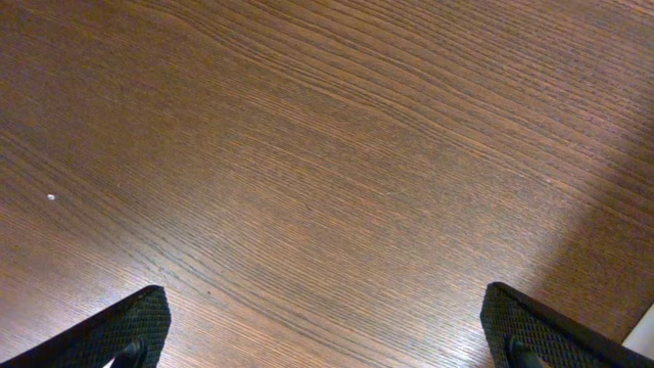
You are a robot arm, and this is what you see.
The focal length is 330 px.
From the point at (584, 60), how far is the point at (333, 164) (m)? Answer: 0.16
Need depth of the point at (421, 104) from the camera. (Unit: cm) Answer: 21
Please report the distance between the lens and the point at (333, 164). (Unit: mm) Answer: 218
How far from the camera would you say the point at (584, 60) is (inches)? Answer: 7
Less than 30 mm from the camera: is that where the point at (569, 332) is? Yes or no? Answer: no
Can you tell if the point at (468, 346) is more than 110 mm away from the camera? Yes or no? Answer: yes
